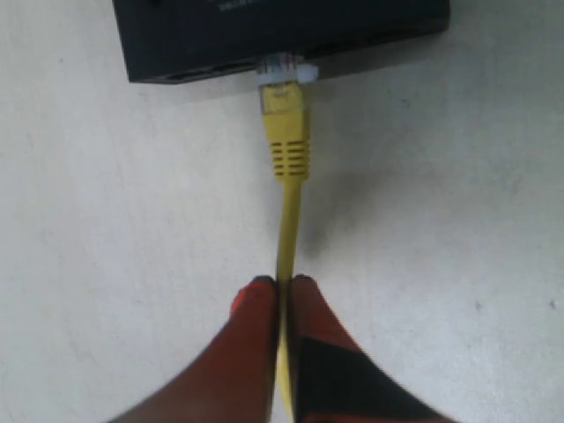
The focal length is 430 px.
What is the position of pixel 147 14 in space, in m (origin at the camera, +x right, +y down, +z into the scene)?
(-0.032, -0.043, 0.106)

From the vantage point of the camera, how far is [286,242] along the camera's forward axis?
0.376ft

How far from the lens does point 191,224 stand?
156mm

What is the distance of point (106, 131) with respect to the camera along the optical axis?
0.16 metres

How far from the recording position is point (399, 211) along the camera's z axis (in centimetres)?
12.9

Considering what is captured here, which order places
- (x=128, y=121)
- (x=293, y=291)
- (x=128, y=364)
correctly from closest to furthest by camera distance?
1. (x=293, y=291)
2. (x=128, y=121)
3. (x=128, y=364)

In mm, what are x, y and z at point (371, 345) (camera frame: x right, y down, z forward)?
(29, 50, 141)

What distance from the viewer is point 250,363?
2.93 inches

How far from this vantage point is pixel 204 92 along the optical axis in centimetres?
14.3

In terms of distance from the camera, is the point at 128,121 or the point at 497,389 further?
the point at 128,121

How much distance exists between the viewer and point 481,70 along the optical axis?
11.5cm

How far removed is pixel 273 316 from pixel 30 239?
135 mm

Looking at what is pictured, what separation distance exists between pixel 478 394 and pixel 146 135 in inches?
5.37

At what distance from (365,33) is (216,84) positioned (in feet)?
0.20

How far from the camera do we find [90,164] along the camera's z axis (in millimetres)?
165

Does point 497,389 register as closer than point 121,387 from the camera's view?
Yes
